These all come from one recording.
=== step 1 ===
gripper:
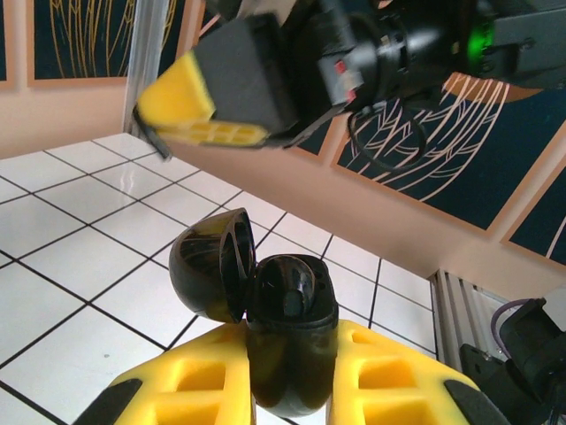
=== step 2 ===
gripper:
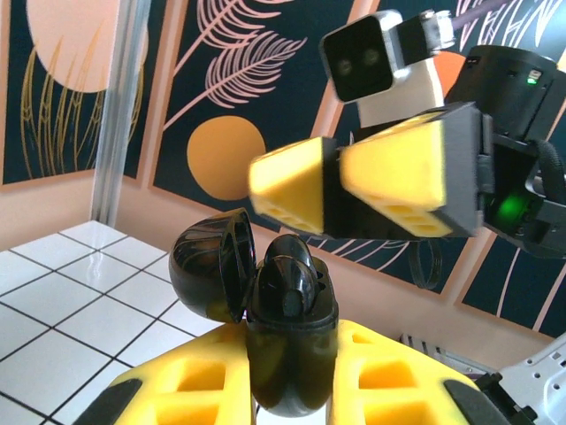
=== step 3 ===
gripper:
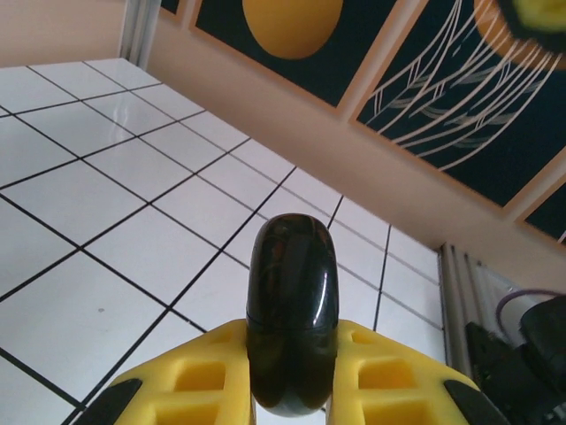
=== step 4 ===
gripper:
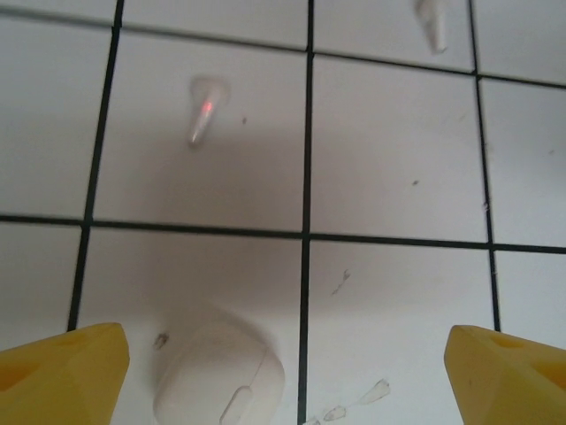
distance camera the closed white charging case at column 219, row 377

Roughly 136 millimeters

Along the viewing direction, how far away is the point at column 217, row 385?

Roughly 134 millimeters

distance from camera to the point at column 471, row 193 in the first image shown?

Roughly 639 millimeters

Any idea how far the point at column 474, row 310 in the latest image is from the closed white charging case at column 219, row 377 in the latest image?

Roughly 128 millimeters

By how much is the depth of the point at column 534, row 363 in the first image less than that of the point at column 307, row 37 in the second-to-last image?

257 millimeters

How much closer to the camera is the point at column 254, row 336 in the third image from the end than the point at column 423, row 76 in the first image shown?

151 millimeters

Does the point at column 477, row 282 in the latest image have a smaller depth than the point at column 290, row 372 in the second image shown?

Nope

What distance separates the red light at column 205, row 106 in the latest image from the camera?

Roughly 174 millimeters

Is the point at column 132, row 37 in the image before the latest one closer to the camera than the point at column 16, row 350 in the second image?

Nope

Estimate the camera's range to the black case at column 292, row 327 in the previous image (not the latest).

Roughly 69 millimeters

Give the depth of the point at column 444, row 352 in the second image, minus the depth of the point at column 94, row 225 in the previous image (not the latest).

367 millimeters

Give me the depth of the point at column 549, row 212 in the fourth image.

Roughly 192 millimeters

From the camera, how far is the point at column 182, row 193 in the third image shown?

Roughly 444 millimeters

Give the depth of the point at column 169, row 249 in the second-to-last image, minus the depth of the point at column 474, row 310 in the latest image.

192 millimeters

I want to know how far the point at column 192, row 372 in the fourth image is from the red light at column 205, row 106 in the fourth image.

Roughly 121 millimeters

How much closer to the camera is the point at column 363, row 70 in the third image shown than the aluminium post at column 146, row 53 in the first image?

113 millimeters

